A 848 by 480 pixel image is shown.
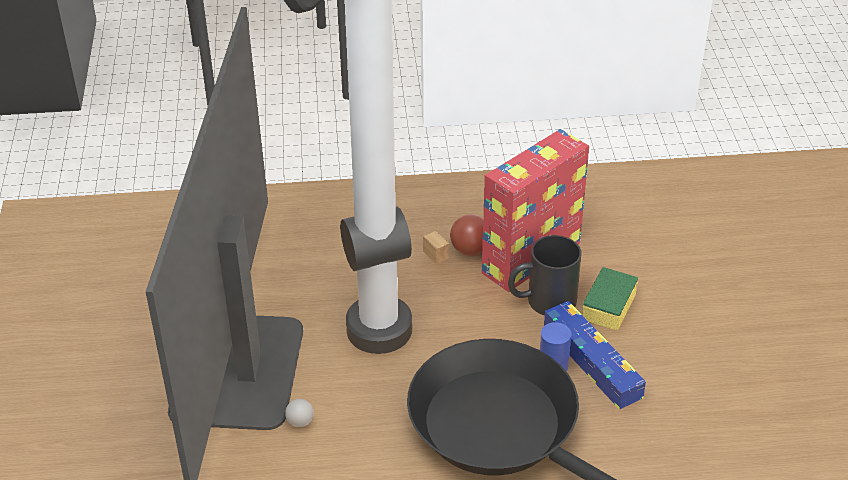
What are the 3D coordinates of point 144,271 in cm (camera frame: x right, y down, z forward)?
(-44.7, 5.0, 211.2)

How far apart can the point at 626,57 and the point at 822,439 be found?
1868 mm

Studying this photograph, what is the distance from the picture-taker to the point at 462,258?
212.9cm

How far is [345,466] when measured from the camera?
1815 millimetres

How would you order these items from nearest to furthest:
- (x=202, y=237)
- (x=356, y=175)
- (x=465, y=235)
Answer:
(x=202, y=237) < (x=356, y=175) < (x=465, y=235)

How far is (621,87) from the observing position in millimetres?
3611

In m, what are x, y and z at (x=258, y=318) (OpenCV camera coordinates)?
(-0.253, 0.120, 2.016)

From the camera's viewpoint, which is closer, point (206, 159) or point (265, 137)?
point (206, 159)

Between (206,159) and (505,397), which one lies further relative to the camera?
(505,397)

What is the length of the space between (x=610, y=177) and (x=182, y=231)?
95.0 centimetres

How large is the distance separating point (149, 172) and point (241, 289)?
1791mm

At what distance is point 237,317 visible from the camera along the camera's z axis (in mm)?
1833

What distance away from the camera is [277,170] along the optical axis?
3507mm

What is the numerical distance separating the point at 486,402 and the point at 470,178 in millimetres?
515

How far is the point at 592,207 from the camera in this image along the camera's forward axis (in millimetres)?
2222

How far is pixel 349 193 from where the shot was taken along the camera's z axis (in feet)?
7.40

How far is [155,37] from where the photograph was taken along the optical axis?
13.097 ft
